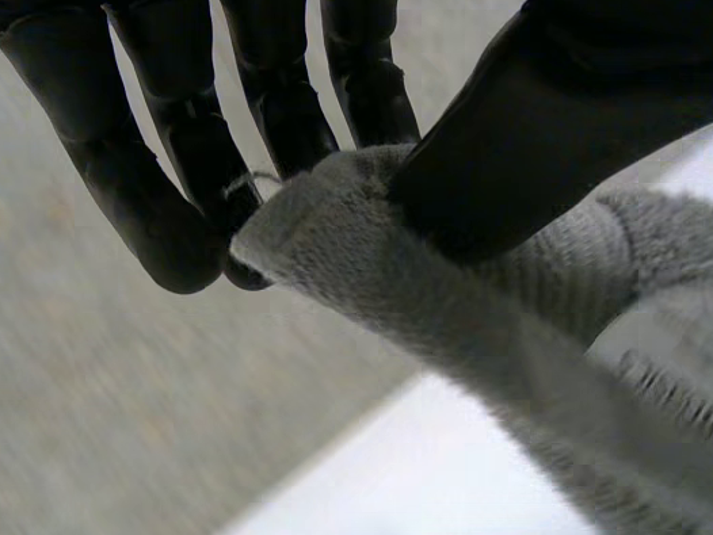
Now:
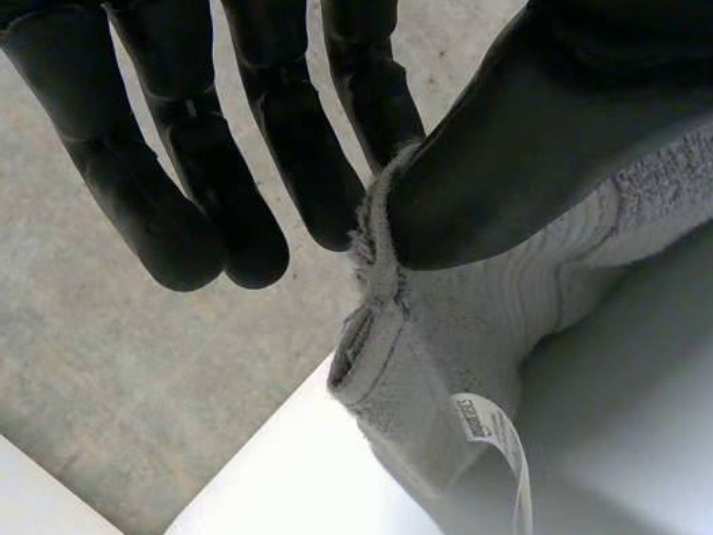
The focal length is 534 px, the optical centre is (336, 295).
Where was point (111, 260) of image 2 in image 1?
[58, 368]
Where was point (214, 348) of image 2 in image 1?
[153, 473]
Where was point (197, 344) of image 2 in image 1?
[135, 467]
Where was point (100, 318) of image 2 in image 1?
[34, 428]
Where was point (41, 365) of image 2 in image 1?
out of view
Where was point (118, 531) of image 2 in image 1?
out of view
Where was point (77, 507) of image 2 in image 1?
out of view
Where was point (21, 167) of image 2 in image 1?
out of view
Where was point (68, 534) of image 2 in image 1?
out of view
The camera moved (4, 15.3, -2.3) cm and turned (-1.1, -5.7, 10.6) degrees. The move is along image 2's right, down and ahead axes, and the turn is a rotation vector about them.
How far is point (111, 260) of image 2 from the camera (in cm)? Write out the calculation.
Same point in image 1: (58, 368)
Lens distortion: small
Corrected for the turn = (58, 368) rotated by (1.1, 5.7, -10.6) degrees = (139, 397)
Parallax in y = 397 − 260 = 137 px
Pixels from centre = 397 − 295 = 102 px
Depth = (focal length × move down − pixels from centre × move ahead) / parallax = (534 × 15.3 − 102 × (-2.3)) / 137 = (8170.2 − (-234.6)) / 137 = 8404.8 / 137 = 61.3 cm
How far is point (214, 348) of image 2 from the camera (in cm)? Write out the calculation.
Same point in image 1: (153, 473)
Lens distortion: small
Corrected for the turn = (153, 473) rotated by (1.1, 5.7, -10.6) degrees = (245, 482)
Parallax in y = 482 − 348 = 134 px
Pixels from centre = 482 − 295 = 187 px
Depth = (focal length × move down − pixels from centre × move ahead) / parallax = (534 × 15.3 − 187 × (-2.3)) / 134 = (8170.2 − (-430.1)) / 134 = 8600.3 / 134 = 64.2 cm
